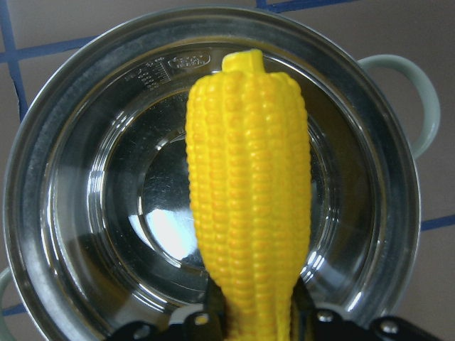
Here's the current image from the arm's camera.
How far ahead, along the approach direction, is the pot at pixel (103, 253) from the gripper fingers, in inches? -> 3.4
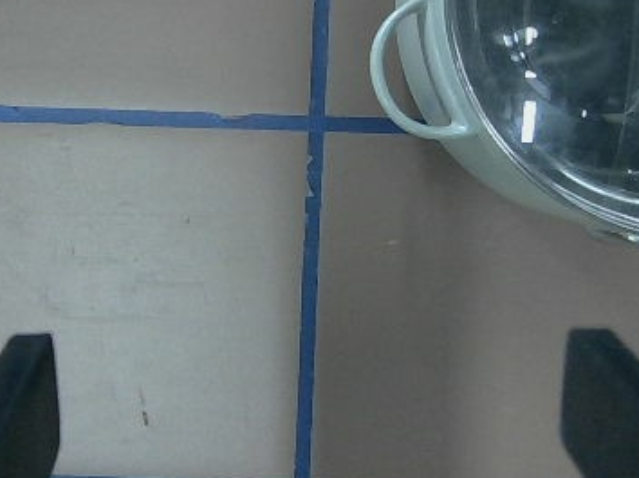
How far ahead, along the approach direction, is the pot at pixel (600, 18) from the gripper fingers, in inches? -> 11.8
